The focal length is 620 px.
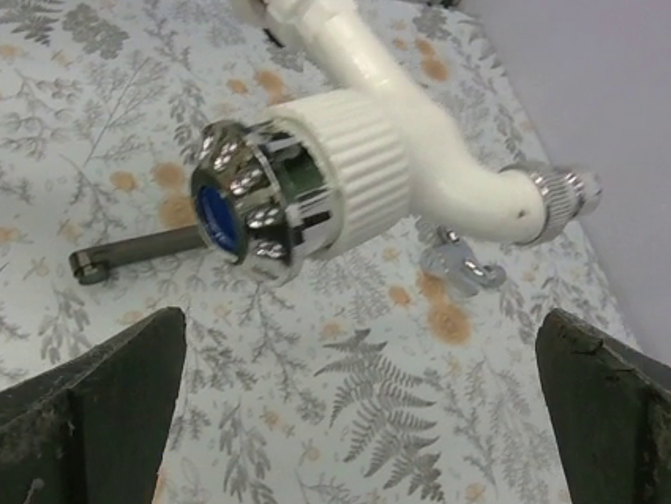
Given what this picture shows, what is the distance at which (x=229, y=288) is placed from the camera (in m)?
0.522

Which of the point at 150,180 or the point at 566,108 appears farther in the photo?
the point at 566,108

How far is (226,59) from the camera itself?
0.660 meters

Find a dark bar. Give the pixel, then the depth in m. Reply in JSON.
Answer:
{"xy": [142, 250], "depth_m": 0.491}

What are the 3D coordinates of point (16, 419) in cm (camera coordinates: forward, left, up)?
(8.7, 4.4, -2.3)

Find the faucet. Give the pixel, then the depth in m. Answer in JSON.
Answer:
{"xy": [389, 154], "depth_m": 0.148}

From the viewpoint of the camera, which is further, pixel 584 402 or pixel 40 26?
pixel 40 26

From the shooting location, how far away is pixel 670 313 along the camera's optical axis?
0.638 m

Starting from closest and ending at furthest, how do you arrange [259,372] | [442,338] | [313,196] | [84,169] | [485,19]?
[313,196], [259,372], [84,169], [442,338], [485,19]

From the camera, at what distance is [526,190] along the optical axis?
0.167m

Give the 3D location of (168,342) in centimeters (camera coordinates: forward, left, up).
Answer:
(14.0, 3.7, -2.0)

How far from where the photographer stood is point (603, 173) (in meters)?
0.706

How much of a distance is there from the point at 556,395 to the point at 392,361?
41.3 cm

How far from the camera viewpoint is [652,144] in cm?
64.8

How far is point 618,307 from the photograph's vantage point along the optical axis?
682mm

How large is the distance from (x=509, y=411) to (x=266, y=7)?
0.473 meters

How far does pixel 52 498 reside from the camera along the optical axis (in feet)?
0.293

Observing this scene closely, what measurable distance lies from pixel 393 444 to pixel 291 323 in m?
0.131

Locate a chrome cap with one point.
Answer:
(261, 203)

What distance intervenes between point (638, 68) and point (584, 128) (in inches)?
3.67
